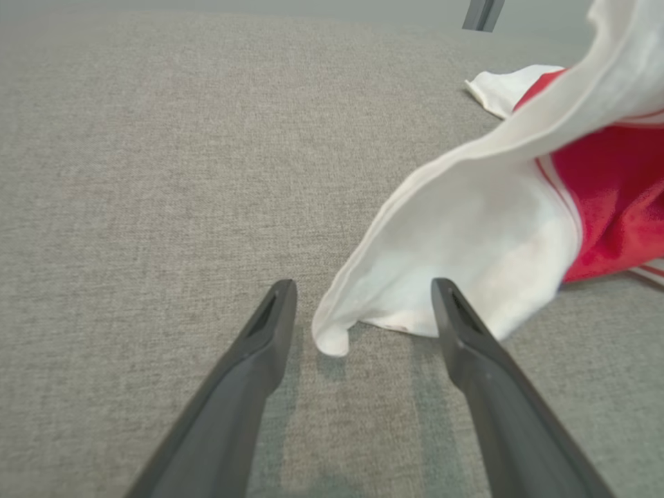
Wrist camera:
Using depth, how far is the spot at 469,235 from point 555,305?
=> about 2.6 inches
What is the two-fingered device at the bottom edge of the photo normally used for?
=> Grasping and holding objects
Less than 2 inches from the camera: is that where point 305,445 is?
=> no
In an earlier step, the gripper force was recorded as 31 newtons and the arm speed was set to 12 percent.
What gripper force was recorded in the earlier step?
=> The recorded gripper force was 31 newtons.
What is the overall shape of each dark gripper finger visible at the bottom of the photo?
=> Long and tapered
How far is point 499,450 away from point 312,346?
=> about 3.0 inches
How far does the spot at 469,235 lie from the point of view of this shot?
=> about 4.3 inches
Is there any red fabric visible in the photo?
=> Yes, there is red fabric visible on the right side.
